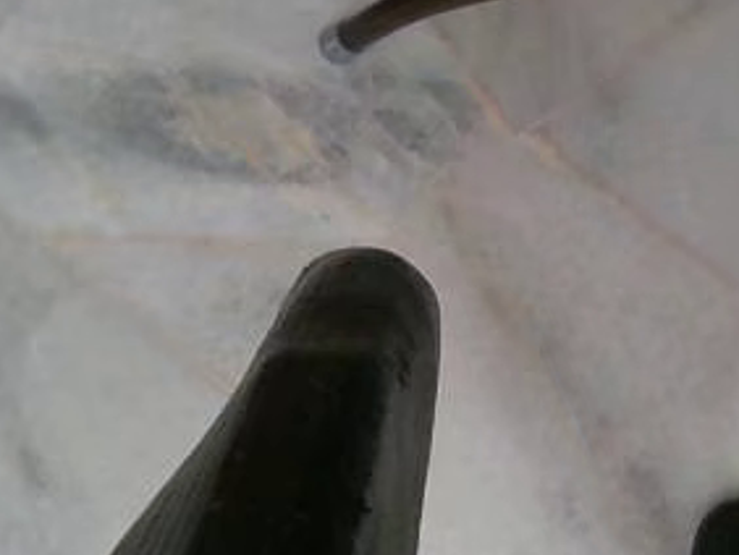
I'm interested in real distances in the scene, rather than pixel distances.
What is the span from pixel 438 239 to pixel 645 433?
0.175 m

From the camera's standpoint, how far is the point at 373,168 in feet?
2.284

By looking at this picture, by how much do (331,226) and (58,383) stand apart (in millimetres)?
207

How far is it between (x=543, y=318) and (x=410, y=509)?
588mm

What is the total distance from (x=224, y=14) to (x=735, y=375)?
0.405m

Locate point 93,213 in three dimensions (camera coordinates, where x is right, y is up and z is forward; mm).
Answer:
(-179, 44, 751)

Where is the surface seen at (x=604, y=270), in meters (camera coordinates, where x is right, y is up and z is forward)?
(0.143, 0.005, 0.650)

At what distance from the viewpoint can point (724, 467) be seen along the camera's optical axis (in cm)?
61.9

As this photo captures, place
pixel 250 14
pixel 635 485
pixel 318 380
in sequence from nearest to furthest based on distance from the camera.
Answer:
pixel 318 380 < pixel 635 485 < pixel 250 14

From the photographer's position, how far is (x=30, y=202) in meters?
0.766

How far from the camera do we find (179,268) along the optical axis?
729 millimetres

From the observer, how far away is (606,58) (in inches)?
25.98

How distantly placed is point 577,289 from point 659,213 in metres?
0.068

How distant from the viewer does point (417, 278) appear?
10.0 cm

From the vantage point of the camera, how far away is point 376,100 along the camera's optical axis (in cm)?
70.0

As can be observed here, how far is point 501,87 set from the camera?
67.8cm

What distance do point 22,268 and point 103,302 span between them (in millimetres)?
64

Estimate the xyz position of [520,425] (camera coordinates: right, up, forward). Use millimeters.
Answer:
(91, -89, 656)

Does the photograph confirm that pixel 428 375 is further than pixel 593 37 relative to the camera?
No

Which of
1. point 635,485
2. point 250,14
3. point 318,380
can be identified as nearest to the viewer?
point 318,380

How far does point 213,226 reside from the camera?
724 mm

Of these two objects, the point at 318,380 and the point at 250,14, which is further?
the point at 250,14
